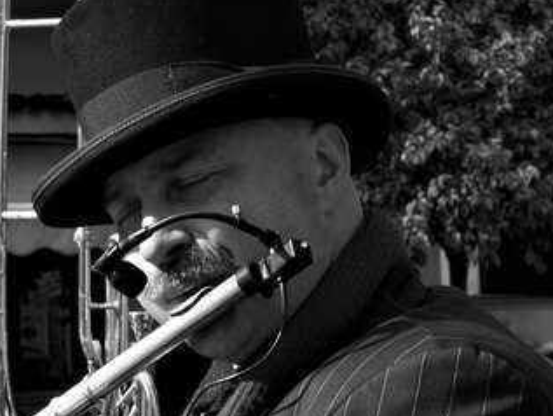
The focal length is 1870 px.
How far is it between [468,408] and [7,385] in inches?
157

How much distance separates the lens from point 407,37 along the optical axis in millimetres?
15156

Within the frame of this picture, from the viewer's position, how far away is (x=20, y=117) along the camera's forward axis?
17006mm

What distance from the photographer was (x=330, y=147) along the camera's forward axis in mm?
2305

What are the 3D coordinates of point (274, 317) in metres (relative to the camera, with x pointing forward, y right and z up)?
(2.18, 0.00, -0.13)

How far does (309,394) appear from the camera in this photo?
2.05m

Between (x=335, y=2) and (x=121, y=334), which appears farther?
(x=335, y=2)

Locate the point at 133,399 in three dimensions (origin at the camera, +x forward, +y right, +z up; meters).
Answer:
(5.07, -0.39, -0.52)

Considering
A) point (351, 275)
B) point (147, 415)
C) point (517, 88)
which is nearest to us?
point (351, 275)

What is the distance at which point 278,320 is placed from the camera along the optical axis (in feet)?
7.15

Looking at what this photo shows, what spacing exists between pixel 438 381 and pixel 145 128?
1.58 feet

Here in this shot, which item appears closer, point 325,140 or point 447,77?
point 325,140

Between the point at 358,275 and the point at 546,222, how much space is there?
13.1 meters

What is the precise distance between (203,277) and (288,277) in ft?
0.41

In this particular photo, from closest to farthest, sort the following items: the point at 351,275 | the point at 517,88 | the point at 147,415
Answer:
the point at 351,275, the point at 147,415, the point at 517,88

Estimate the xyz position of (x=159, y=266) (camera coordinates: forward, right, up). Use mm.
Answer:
(2183, -137, -68)

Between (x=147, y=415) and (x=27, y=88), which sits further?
(x=27, y=88)

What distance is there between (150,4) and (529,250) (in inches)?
523

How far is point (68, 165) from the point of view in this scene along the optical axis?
90.3 inches

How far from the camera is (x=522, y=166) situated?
14507 mm

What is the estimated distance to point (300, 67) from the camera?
2.19 meters

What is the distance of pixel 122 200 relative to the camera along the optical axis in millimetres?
2301

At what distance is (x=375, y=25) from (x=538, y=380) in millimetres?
13058
